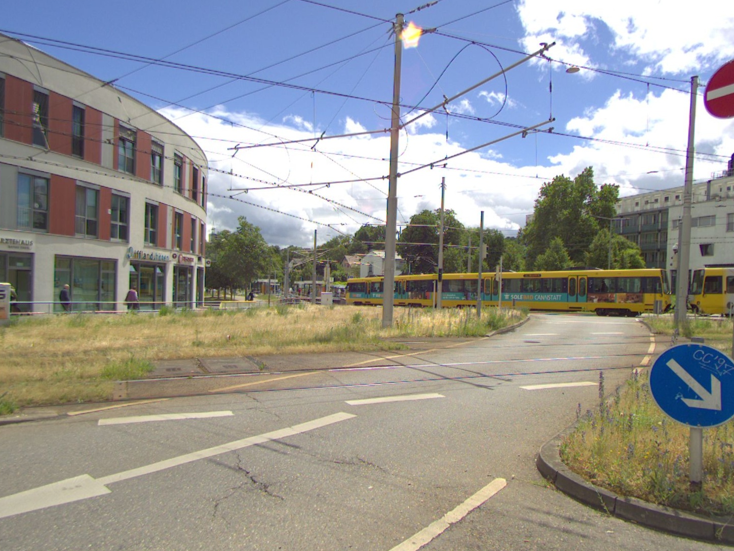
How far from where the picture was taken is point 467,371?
910cm

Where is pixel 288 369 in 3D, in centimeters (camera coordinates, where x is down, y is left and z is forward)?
(160, 138, 871)

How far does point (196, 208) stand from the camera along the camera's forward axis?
4097 cm

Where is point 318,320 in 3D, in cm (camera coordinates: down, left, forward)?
(175, 199, 2008)

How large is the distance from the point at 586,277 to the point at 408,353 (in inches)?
1301

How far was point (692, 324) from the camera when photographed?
2035cm

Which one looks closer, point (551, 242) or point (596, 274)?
point (596, 274)

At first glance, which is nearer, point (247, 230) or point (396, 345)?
point (396, 345)

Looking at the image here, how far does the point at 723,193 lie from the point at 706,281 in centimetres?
3970

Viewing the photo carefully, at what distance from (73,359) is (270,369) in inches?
158

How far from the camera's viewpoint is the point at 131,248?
98.6ft

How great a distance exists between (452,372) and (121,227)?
2647 cm

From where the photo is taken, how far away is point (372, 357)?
1035 centimetres

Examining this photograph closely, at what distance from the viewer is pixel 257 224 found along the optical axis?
46.2m

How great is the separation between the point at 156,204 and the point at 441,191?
22.5m

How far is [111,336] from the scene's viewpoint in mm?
12532

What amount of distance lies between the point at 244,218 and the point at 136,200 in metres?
15.5

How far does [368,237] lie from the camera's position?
1651 inches

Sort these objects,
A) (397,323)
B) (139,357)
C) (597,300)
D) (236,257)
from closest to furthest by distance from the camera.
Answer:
(139,357) < (397,323) < (597,300) < (236,257)

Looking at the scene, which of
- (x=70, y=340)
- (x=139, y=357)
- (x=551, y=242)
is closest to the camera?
(x=139, y=357)

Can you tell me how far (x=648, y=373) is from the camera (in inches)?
158

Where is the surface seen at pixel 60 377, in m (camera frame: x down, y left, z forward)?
(1.55, 4.87, 7.62)

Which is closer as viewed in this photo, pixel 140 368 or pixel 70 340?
pixel 140 368
